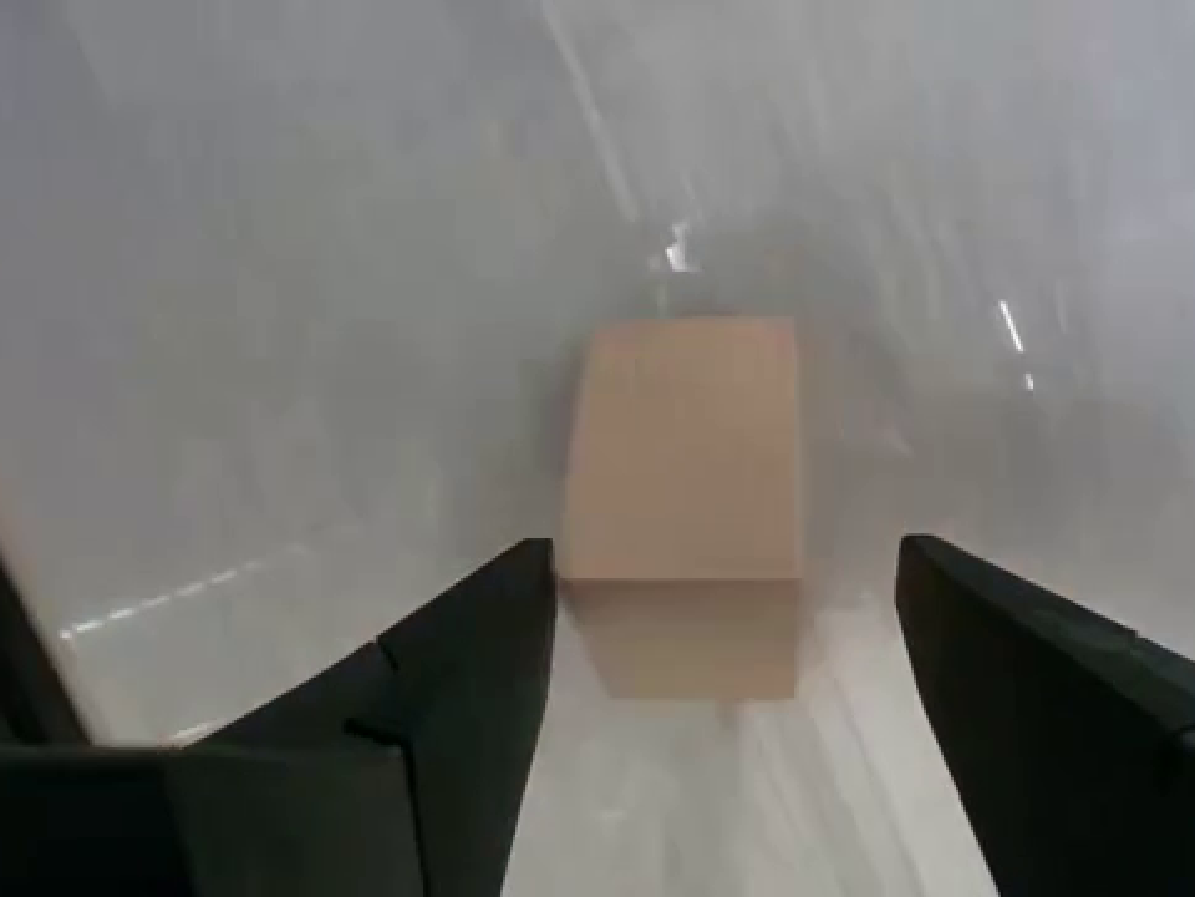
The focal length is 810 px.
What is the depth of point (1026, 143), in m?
0.117
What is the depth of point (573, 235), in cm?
12.6
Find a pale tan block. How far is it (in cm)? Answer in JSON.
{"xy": [680, 462], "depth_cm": 10.7}
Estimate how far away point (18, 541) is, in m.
0.146
